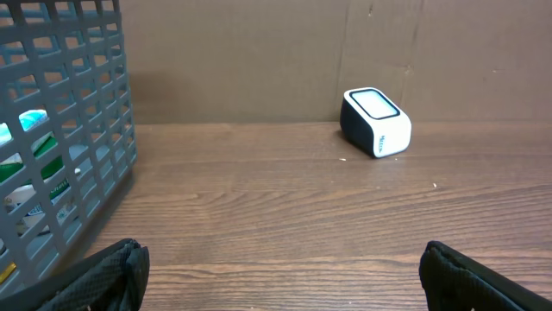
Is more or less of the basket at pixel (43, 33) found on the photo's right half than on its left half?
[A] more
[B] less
B
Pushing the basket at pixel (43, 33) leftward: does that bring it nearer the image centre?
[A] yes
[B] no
B
